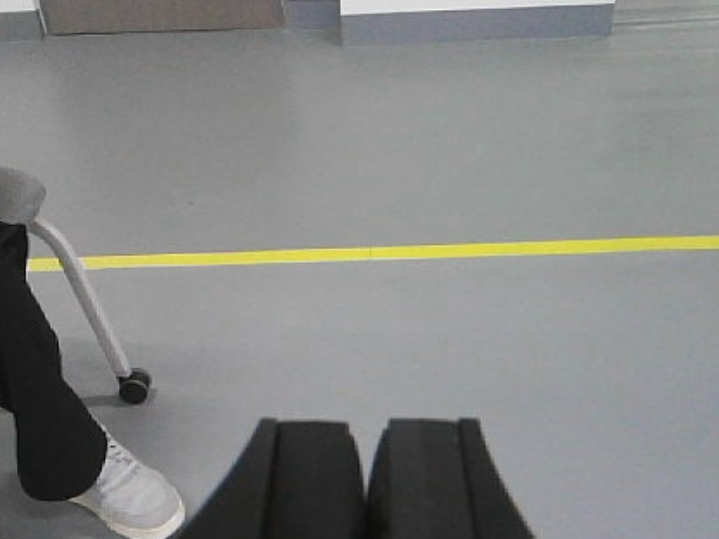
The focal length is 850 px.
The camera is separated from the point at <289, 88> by 2.7 metres.
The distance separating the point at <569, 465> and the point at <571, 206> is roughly 0.8 metres.
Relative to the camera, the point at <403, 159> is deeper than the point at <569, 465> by 0.9 metres.
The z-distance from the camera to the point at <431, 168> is 2.2 metres.
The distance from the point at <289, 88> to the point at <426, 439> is 2.7 metres.
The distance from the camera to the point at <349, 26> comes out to 3.0 metres.
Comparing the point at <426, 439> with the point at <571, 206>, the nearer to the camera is the point at <426, 439>.
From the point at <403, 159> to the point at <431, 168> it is 0.1 metres.
